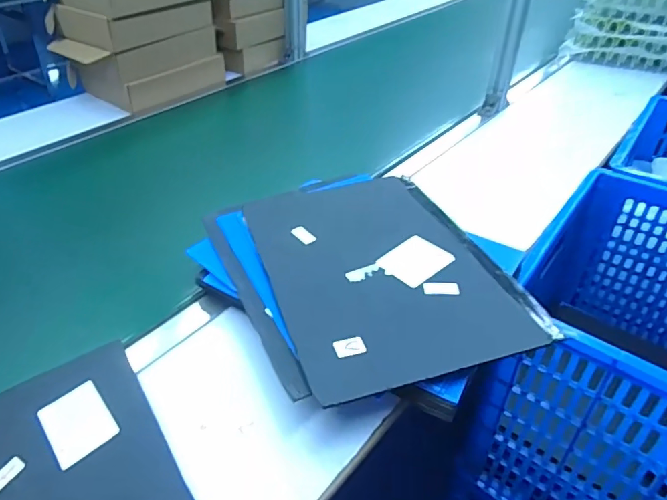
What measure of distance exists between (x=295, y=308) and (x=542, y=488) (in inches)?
21.24

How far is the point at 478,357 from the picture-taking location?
53.2 cm

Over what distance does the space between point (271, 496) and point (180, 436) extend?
0.11 metres

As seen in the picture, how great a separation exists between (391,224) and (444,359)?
227 millimetres

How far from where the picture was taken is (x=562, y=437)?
0.77 m

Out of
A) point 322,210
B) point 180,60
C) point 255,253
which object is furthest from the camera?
point 180,60

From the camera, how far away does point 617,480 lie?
0.77m

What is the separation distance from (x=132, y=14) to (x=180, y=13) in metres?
0.15

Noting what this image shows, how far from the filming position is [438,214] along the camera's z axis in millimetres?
725

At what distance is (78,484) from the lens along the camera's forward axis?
1.505 feet

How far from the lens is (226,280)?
0.64m

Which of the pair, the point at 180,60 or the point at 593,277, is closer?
the point at 593,277

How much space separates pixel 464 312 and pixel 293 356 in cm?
19.9

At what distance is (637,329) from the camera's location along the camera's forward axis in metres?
1.11

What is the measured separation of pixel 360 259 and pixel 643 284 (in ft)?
2.29

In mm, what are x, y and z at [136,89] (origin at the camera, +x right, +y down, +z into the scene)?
(-518, -419, 1174)

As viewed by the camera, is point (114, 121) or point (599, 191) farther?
point (114, 121)

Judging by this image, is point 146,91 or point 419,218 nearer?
point 419,218

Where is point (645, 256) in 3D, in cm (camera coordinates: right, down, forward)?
(58.4, 0.4, 102.7)

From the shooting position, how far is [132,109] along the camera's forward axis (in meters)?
1.18

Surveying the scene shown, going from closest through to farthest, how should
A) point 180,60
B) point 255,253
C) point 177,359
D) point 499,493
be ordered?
1. point 177,359
2. point 255,253
3. point 499,493
4. point 180,60

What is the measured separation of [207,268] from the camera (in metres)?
0.66

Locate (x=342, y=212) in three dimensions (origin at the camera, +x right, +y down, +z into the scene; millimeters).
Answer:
(8, -58, 720)
